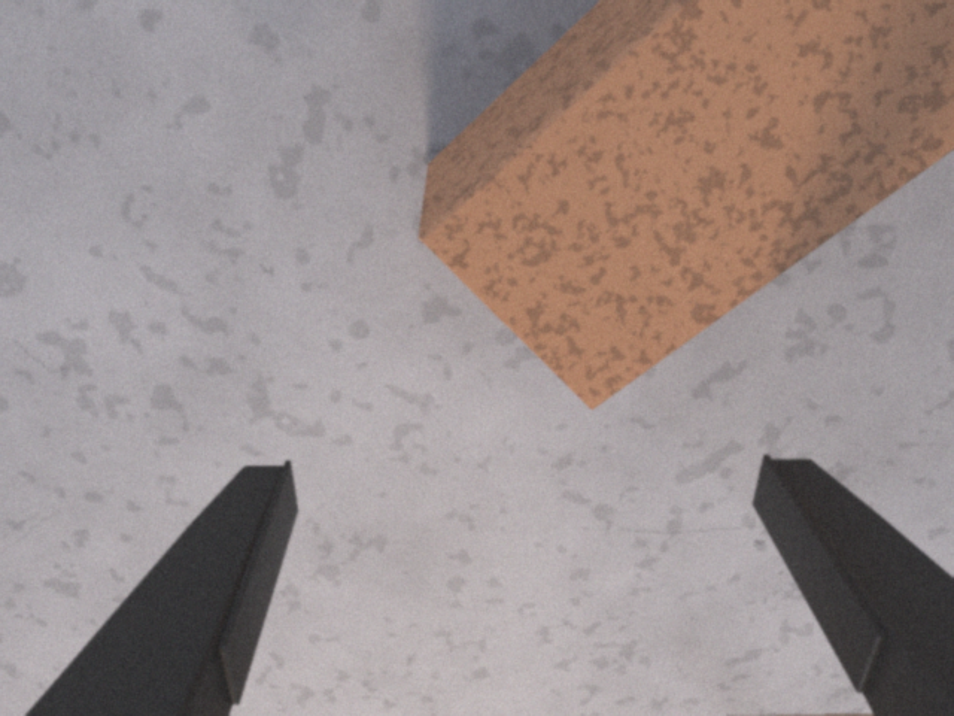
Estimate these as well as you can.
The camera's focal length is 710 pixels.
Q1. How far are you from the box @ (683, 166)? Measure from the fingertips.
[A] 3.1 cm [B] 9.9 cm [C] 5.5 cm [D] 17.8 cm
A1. C

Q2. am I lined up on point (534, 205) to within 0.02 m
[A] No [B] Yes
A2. A

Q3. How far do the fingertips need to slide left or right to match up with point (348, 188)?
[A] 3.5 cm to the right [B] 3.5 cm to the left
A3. B

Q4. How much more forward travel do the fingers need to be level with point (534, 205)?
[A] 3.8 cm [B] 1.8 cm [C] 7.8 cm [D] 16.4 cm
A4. B

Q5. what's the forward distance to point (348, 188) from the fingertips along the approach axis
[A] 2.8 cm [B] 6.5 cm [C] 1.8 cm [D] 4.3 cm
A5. B

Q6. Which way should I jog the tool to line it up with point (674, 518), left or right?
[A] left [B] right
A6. B

